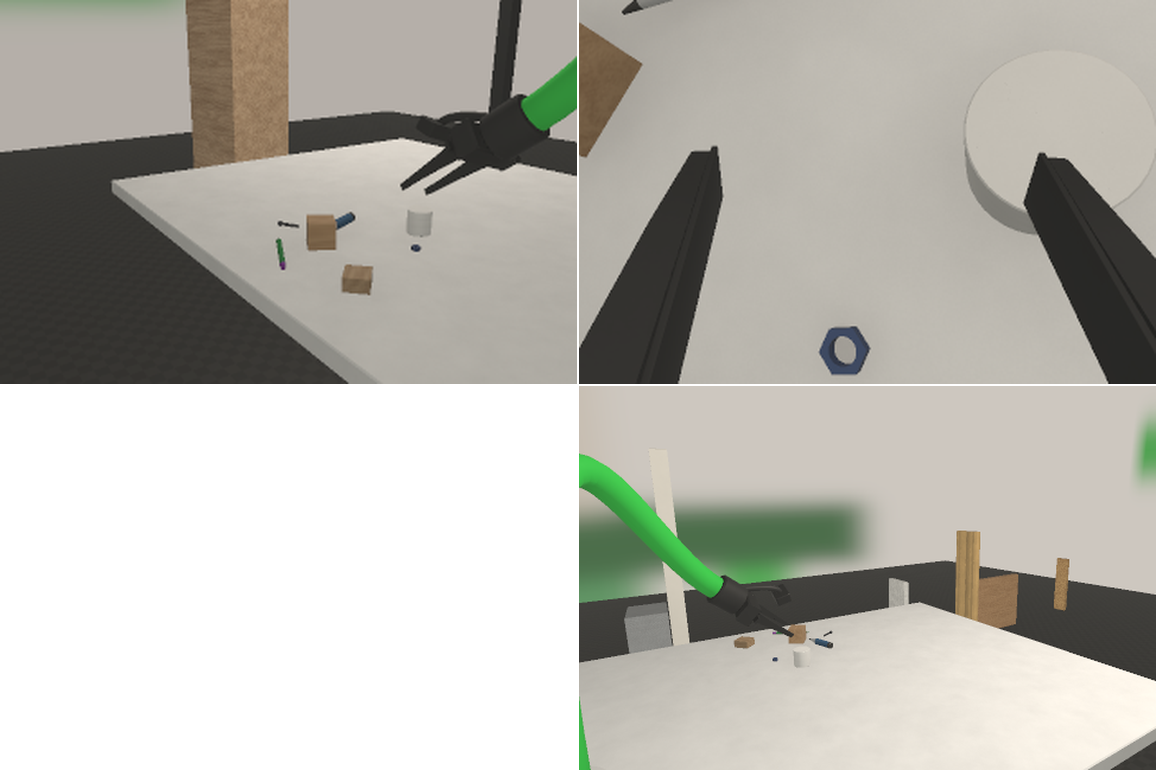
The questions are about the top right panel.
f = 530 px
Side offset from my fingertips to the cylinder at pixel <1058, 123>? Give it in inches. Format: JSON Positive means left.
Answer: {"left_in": -1.8}
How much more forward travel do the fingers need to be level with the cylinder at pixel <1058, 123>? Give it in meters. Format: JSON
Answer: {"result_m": 0.035}
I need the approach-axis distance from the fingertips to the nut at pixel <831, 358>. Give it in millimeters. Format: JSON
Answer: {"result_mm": 25}
